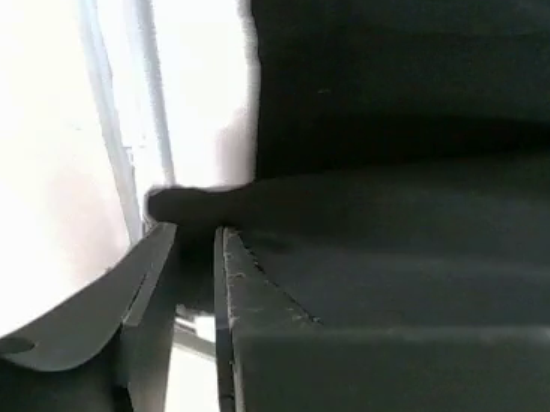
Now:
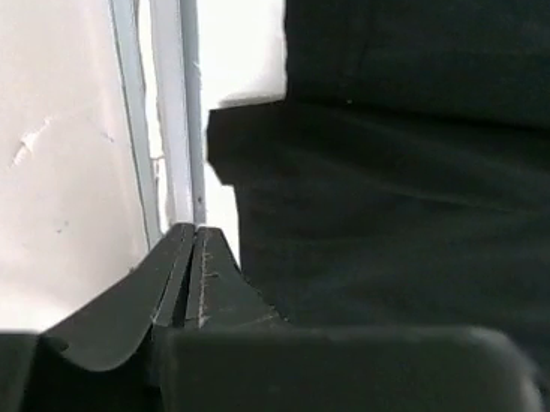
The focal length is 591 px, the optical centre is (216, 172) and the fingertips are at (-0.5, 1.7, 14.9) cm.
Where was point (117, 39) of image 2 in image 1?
[80, 23]
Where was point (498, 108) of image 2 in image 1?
[488, 96]
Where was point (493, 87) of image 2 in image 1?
[483, 73]
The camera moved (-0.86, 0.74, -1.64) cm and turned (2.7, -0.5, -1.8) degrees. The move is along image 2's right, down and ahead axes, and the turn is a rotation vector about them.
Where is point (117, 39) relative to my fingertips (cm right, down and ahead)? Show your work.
Same point in image 1: (80, 23)
Lens distortion: small
With the camera's turn undone = (80, 23) rotated by (-2.7, 0.5, 1.8) degrees = (91, 49)
Disparity in x = 91 - 117 = -26 px
Pixels from centre = 91 - 216 = -125 px
Depth = (focal length * move right - pixels from centre * move ahead) / disparity = (591 * (-0.86) - (-125) * (-1.64)) / (-26) = (-508.26 - 205) / (-26) = -713.26 / (-26) = 27.4 cm
Right of the camera = (x - centre x) * depth / focal length = (117 - 216) * 27.4 / 591 = -4.6 cm
Down from the camera = (y - centre y) * depth / focal length = (39 - 172) * 27.4 / 591 = -6.2 cm
Offset = (right, down, depth) - fingertips = (-4.6, -6.2, 27.4) - (-0.5, 1.7, 14.9) = (-4.1, -7.9, 12.5) cm
Is that point where the fingertips would close? no
